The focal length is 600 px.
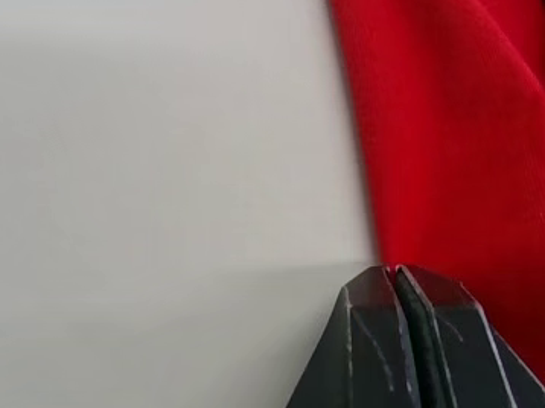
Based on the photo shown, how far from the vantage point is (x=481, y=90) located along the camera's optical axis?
115 mm

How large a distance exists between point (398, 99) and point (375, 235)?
2.8 cm

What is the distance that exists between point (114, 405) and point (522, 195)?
0.07 meters

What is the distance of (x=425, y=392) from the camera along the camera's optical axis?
6.3cm

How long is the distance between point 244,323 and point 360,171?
0.129 feet

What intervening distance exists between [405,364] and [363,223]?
4.8 centimetres

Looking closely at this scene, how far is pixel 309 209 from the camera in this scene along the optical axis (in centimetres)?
10.8

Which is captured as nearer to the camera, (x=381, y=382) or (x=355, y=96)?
(x=381, y=382)

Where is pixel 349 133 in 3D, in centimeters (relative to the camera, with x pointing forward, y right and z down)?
(12.1, 1.6, -1.4)

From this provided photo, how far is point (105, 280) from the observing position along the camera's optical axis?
0.09m

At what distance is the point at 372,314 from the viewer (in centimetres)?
7.0

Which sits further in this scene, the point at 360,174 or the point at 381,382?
the point at 360,174

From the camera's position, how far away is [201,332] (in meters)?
0.09

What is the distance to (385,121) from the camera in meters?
0.11

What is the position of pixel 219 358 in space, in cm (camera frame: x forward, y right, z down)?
(9.1, -0.8, 2.3)

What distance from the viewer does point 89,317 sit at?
0.09 m

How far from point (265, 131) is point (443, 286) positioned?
0.05 metres

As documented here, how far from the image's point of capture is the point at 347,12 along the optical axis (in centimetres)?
13.2

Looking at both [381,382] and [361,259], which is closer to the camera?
[381,382]

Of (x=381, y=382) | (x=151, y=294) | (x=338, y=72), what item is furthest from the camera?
(x=338, y=72)

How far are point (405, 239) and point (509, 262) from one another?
0.057ft

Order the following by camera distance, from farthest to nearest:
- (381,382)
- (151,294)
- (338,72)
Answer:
(338,72), (151,294), (381,382)

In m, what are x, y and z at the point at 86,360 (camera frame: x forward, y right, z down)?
(0.087, -0.027, 0.022)
